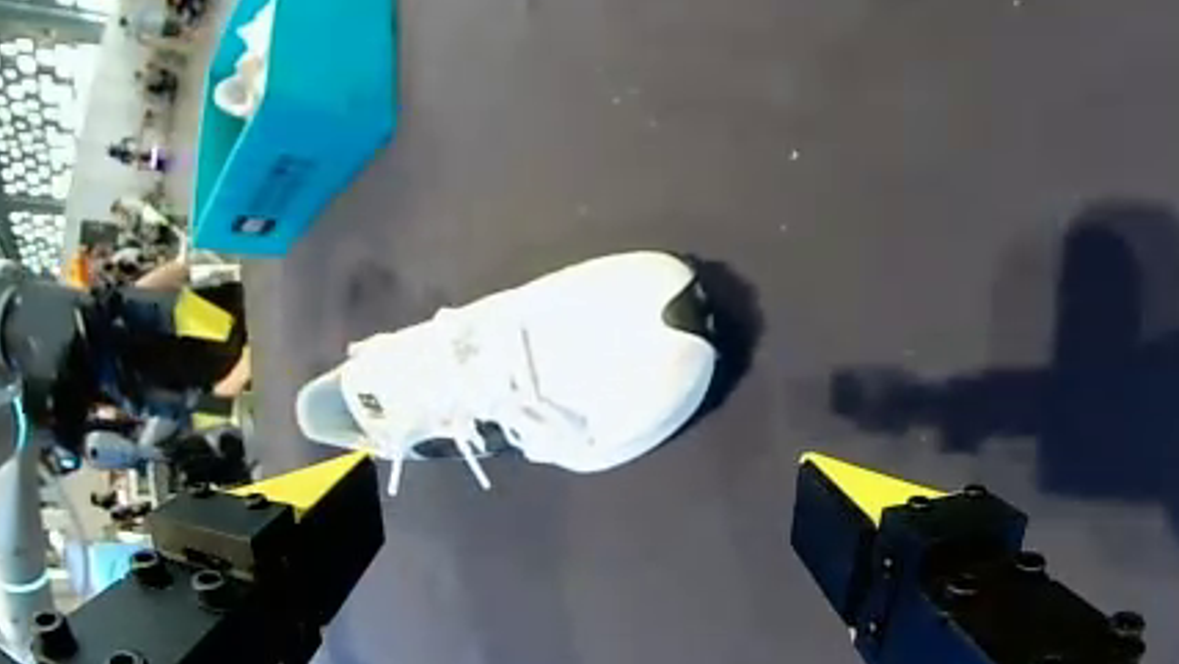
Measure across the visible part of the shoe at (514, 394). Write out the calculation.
Physical span ≈ 8.7 cm
Opposite edges: (481, 300), (538, 461)
Span in the image = √((538 − 481)² + (461 − 300)²) = 171 px
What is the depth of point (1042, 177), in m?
0.181
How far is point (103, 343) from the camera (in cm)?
28.4
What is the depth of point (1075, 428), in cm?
16.2
